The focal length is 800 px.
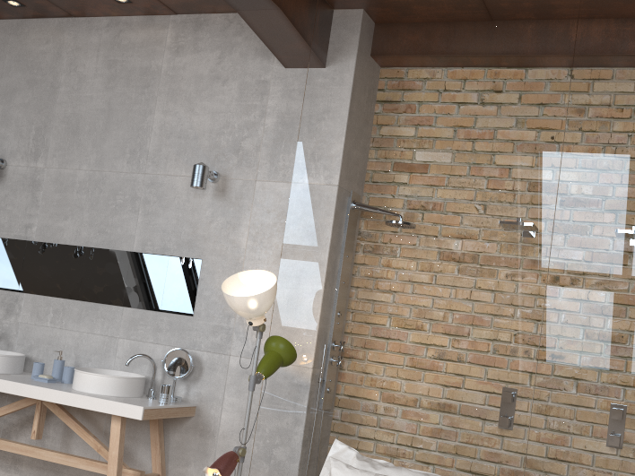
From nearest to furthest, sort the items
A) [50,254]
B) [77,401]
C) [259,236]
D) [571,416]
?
1. [571,416]
2. [77,401]
3. [259,236]
4. [50,254]

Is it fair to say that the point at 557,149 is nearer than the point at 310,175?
Yes

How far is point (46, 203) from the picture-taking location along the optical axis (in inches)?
230

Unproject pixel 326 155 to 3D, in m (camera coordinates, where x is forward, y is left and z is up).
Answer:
(4.27, -0.05, 0.44)

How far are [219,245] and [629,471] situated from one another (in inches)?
113

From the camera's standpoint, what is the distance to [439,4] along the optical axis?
4149mm

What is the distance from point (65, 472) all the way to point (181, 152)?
230cm

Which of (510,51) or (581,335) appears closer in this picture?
(581,335)

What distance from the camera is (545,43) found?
389 centimetres

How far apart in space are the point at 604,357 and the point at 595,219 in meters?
0.64

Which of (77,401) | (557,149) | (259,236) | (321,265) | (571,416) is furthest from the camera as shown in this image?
(259,236)

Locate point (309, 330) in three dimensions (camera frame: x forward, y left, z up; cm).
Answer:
(414, 4, -48)

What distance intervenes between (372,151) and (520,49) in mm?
893

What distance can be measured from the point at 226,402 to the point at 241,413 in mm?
132

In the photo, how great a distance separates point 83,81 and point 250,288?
2.78m

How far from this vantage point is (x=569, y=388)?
3570mm

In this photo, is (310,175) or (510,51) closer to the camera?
(510,51)

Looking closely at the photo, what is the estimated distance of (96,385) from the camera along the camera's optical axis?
484cm

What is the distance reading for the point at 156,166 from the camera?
18.0 ft

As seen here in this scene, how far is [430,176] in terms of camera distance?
4.01 meters

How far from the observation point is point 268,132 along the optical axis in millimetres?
5180

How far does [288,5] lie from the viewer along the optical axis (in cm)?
457

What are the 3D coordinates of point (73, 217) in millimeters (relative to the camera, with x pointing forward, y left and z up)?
(5707, 1715, 142)
